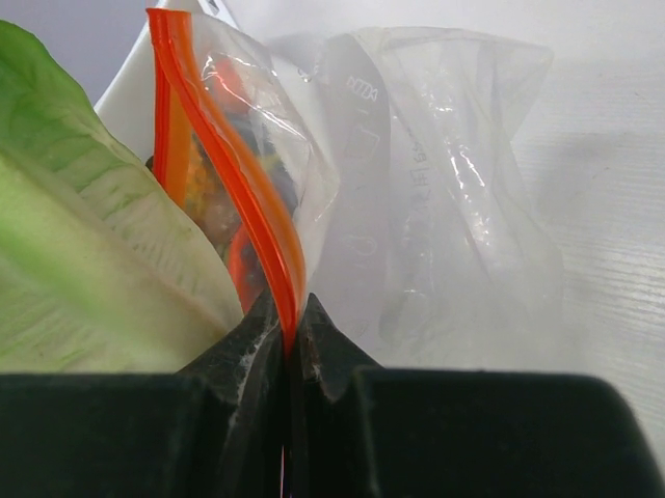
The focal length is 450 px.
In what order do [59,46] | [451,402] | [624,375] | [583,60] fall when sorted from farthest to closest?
1. [59,46]
2. [583,60]
3. [624,375]
4. [451,402]

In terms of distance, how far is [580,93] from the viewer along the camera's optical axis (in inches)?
13.36

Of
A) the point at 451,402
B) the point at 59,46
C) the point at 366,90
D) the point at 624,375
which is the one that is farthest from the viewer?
the point at 59,46

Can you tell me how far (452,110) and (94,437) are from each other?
0.405 m

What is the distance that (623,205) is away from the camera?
12.21 inches

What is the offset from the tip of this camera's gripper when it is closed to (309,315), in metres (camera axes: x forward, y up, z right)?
(-0.028, 0.000, 0.008)

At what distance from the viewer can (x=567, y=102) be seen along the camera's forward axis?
344 mm

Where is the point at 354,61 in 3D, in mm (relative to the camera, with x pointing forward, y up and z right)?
(453, 189, 22)

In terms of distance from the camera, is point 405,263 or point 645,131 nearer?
point 645,131

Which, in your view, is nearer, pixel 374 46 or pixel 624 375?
pixel 624 375

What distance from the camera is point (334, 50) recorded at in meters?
0.470

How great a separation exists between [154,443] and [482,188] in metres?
0.362

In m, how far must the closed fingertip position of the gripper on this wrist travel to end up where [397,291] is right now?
0.244

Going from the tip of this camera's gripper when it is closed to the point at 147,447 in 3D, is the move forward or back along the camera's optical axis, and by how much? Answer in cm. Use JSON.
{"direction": "back", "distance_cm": 11.5}

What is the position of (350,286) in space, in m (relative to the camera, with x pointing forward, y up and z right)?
(0.387, -0.032, 0.015)

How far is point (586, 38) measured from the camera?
1.128 ft

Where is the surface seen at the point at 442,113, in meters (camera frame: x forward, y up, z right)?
(0.398, 0.118, 0.095)

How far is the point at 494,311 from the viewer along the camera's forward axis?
1.143 ft

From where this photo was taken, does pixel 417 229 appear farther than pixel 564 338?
Yes

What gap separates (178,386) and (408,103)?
41.4 centimetres

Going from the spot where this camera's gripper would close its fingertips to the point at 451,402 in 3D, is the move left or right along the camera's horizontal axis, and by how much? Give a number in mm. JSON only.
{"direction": "right", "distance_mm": 24}

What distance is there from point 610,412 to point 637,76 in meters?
0.364

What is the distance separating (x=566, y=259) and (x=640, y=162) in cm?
7.7

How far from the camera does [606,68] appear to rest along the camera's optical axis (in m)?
0.332

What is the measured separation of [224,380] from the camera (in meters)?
0.077

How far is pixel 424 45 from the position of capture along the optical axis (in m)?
0.421

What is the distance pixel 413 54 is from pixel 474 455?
0.446 meters
